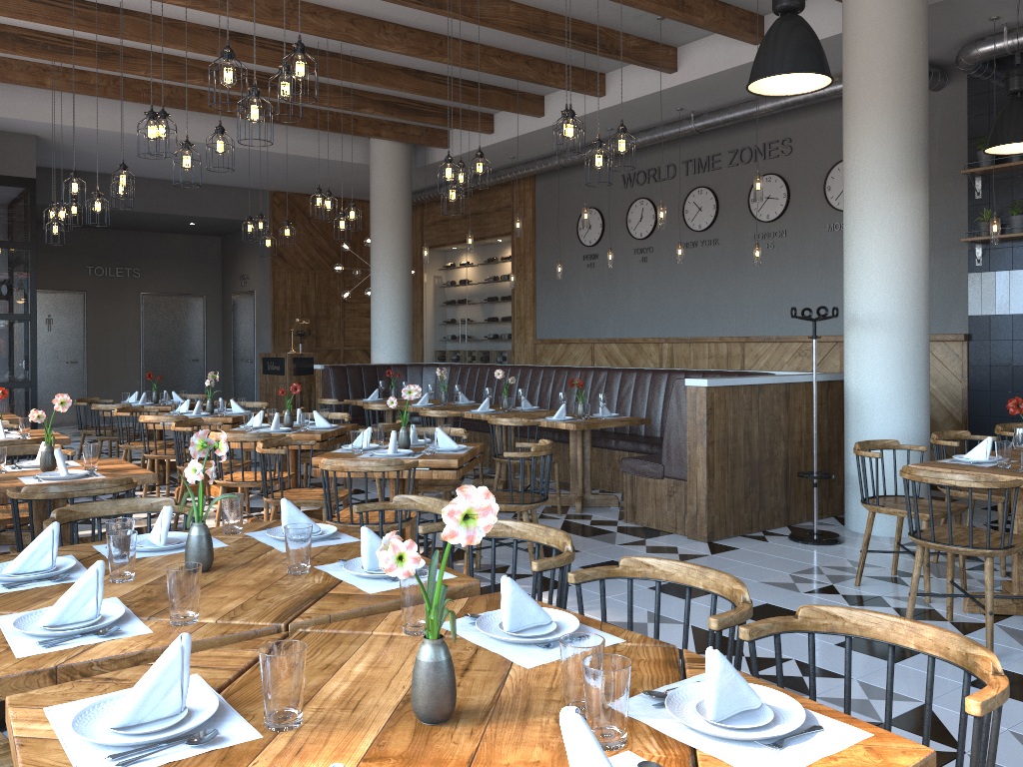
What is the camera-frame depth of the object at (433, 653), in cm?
149.7
